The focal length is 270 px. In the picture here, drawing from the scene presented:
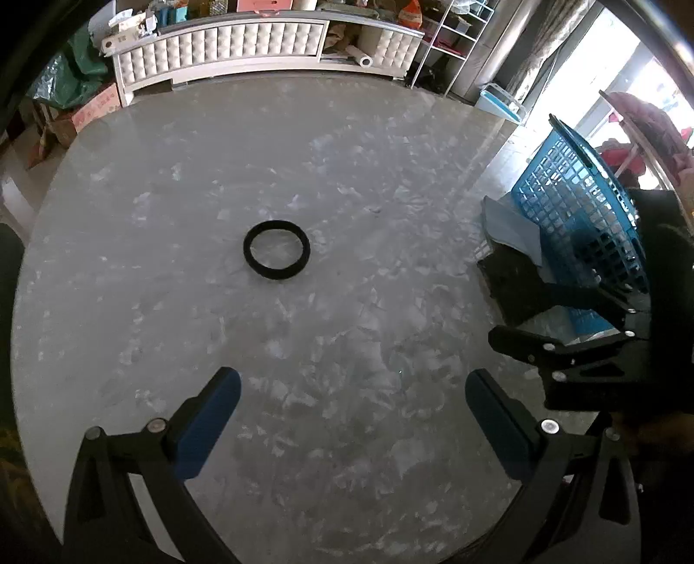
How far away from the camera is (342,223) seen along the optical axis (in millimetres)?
198

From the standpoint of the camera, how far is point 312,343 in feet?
0.517

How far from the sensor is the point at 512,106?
1.271 m

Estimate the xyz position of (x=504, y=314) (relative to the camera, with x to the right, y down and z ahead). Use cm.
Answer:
(13.2, 2.0, 20.0)

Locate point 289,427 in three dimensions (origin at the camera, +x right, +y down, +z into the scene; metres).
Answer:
(-0.034, 0.078, 0.135)

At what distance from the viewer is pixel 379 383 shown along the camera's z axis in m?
0.158

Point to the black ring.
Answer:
[276,250]

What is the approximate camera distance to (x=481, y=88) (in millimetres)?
1251

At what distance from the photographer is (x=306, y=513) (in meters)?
0.114

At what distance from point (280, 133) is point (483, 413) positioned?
27.6 cm

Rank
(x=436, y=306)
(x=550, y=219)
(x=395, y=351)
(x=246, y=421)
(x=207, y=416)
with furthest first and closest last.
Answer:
(x=550, y=219) → (x=436, y=306) → (x=395, y=351) → (x=246, y=421) → (x=207, y=416)

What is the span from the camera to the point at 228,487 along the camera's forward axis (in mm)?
110

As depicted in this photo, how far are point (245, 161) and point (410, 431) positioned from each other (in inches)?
9.73

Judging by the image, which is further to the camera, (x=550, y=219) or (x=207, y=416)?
(x=550, y=219)

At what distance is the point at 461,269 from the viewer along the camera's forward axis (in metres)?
0.210

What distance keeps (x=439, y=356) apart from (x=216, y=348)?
0.146 m

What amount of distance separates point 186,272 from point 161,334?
0.145ft

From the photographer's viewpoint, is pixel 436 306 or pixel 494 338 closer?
pixel 494 338
